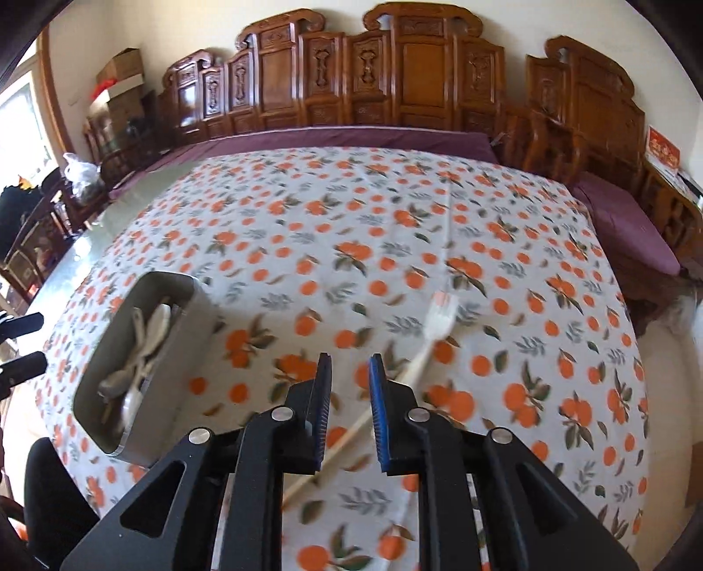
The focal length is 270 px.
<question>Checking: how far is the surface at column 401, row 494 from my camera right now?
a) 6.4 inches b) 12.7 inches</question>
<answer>a)</answer>
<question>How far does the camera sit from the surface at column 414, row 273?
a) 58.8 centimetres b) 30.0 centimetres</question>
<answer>b)</answer>
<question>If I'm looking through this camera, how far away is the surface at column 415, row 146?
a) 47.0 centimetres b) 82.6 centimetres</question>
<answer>b)</answer>
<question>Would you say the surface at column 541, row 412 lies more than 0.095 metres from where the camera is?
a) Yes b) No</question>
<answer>a)</answer>
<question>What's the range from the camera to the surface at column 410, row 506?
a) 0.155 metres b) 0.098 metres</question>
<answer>a)</answer>
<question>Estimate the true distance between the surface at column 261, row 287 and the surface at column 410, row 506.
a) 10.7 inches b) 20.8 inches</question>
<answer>a)</answer>
